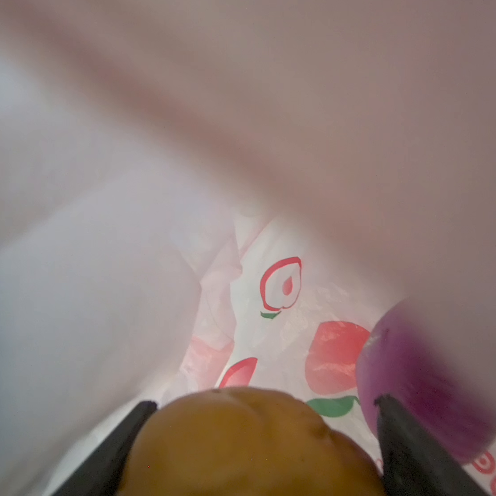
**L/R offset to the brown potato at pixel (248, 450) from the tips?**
Left 0.3 centimeters.

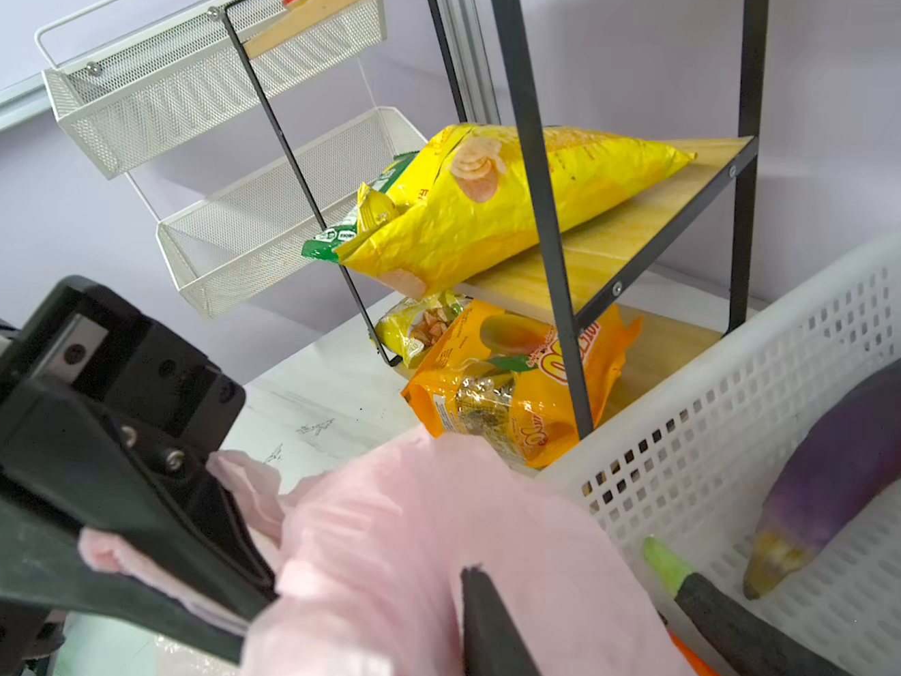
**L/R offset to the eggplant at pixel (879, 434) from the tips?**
Right 27.9 centimeters.

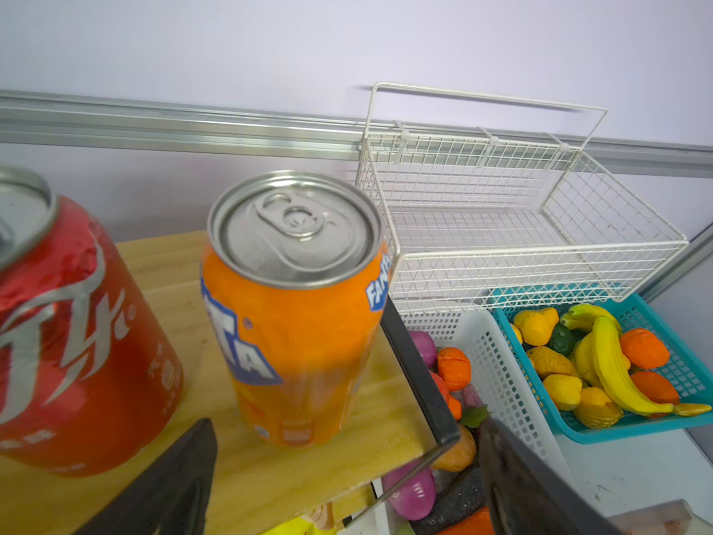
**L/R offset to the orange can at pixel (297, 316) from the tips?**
Left 1.4 centimeters.

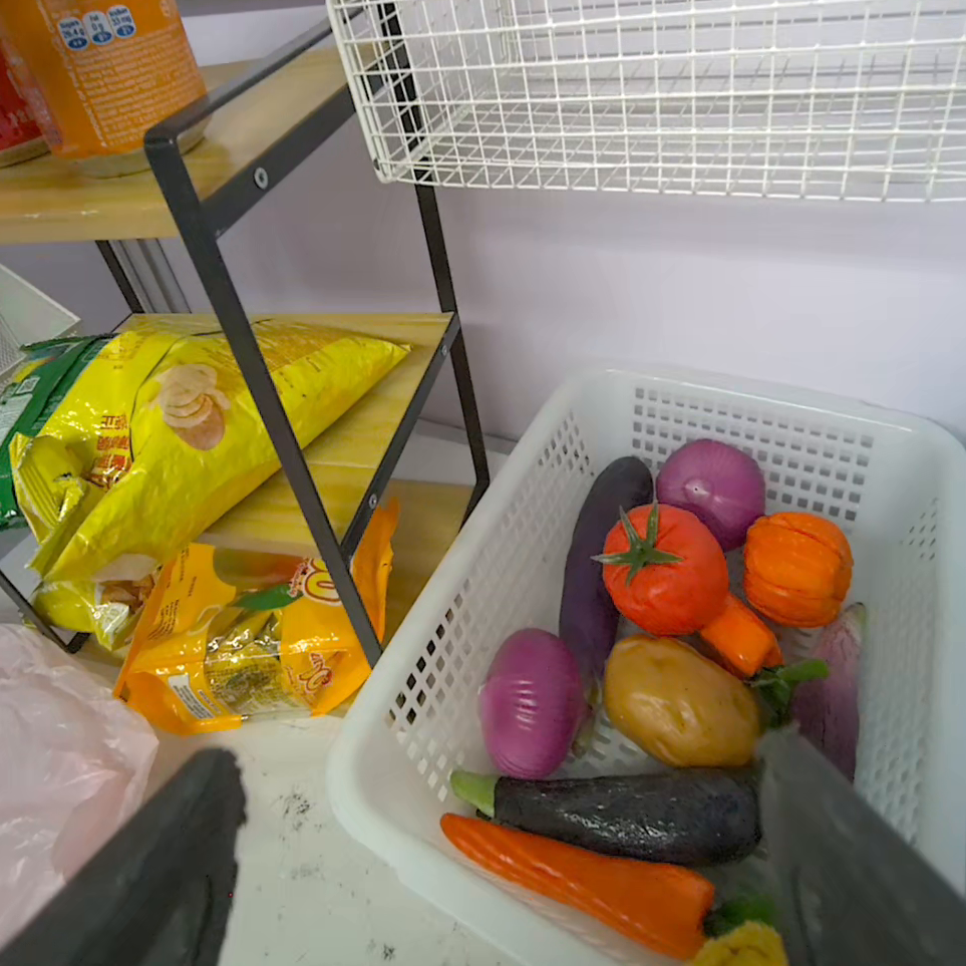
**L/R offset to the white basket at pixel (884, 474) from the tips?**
Right 26.5 centimeters.

